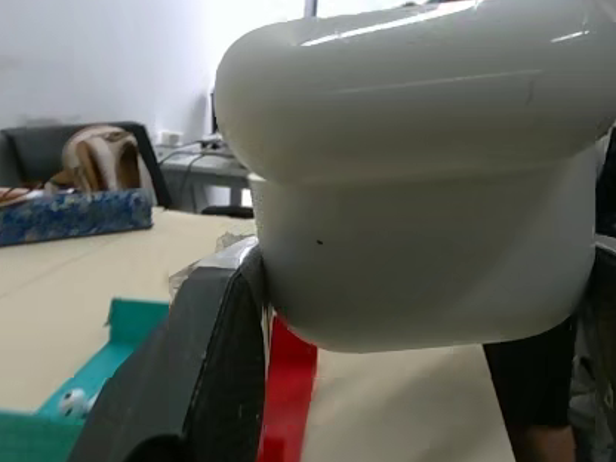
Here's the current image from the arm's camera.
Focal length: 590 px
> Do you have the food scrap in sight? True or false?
False.
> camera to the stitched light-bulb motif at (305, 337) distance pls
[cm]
Stitched light-bulb motif not found.
> Do you have the case in sight? True or false?
True.
